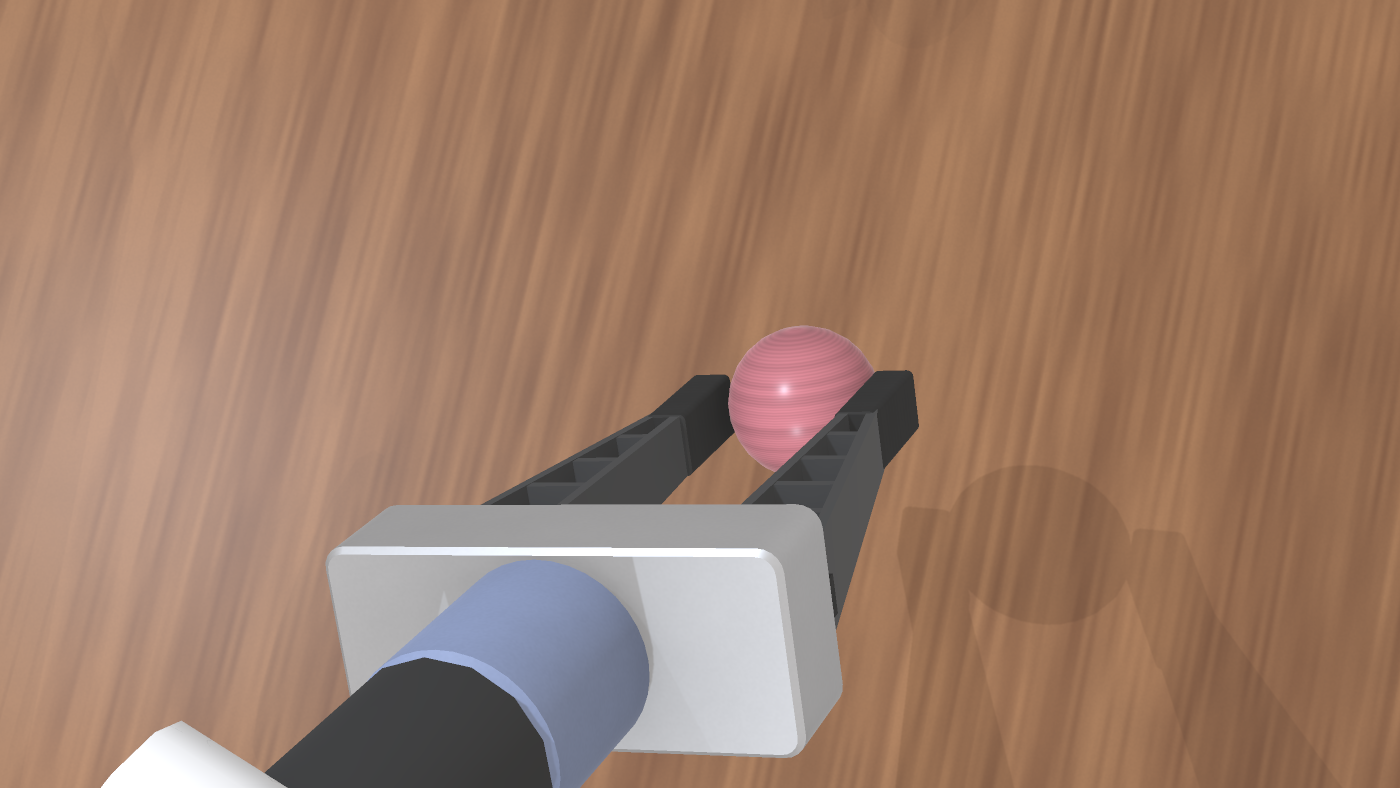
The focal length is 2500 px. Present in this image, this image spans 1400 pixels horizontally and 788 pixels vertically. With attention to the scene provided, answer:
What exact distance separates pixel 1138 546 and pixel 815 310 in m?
0.116

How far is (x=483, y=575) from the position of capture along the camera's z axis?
0.480 m

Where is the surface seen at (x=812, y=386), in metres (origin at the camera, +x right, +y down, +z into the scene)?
(0.027, -0.002, 0.596)

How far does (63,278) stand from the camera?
2.420 feet

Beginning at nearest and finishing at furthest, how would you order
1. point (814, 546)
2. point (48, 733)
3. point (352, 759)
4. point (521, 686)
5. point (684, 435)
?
1. point (352, 759)
2. point (521, 686)
3. point (814, 546)
4. point (684, 435)
5. point (48, 733)

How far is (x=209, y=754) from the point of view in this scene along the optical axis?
0.374 m

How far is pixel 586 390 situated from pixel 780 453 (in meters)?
0.140

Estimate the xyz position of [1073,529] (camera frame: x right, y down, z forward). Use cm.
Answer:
(10.8, 3.9, 72.1)

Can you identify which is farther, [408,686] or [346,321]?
[346,321]

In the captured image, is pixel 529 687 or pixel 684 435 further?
pixel 684 435

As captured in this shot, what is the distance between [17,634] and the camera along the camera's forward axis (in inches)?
28.30

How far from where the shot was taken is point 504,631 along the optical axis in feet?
1.450

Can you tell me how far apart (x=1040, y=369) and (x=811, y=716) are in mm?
279

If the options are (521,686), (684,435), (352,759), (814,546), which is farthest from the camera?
(684,435)

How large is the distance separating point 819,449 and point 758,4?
23.4 cm

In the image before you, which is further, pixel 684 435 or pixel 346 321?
pixel 346 321

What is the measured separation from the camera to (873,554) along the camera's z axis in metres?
0.720

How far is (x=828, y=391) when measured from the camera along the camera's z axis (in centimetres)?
59.6

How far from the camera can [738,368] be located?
2.001 ft

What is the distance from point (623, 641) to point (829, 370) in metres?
0.152

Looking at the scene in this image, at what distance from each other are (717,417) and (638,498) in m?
0.050

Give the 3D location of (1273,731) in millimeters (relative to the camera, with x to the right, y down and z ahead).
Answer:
(163, 96, 710)

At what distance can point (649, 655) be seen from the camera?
47.2cm
